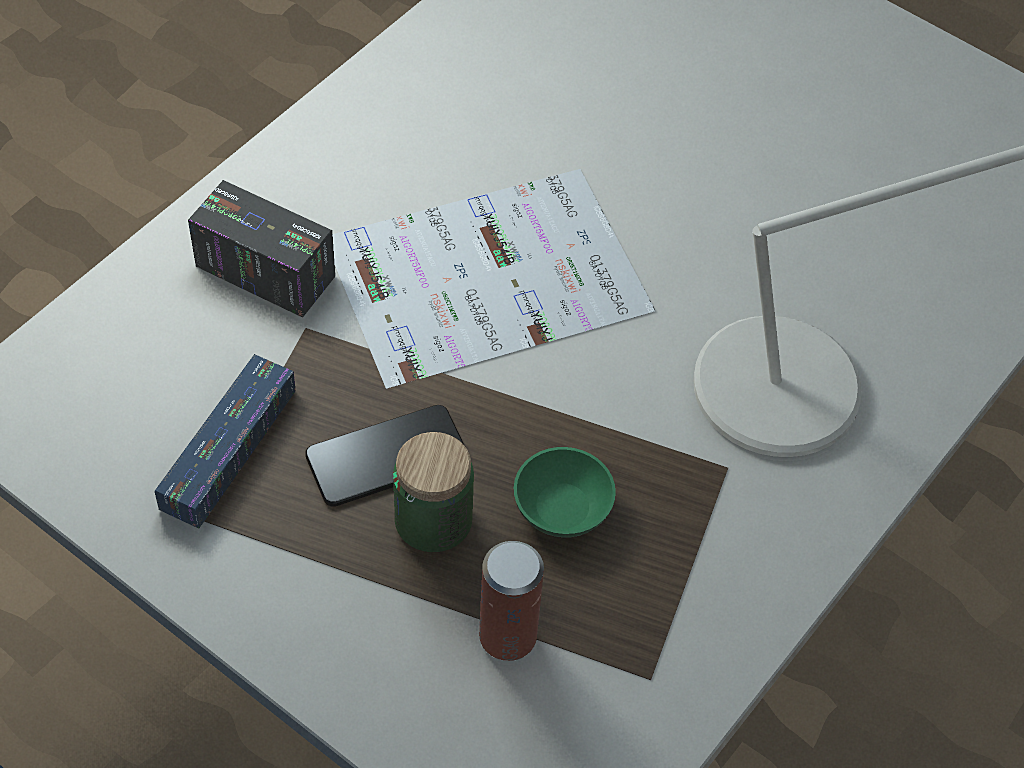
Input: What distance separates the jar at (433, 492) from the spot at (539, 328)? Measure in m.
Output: About 0.30 m
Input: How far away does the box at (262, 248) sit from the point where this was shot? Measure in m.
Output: About 1.80 m
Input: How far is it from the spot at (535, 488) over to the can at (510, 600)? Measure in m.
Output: About 0.22 m
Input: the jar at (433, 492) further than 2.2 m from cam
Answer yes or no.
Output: No
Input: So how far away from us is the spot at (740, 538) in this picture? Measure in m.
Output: About 1.72 m
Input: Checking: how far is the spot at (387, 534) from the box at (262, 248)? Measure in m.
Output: About 0.33 m
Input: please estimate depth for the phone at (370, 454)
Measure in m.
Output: About 1.74 m
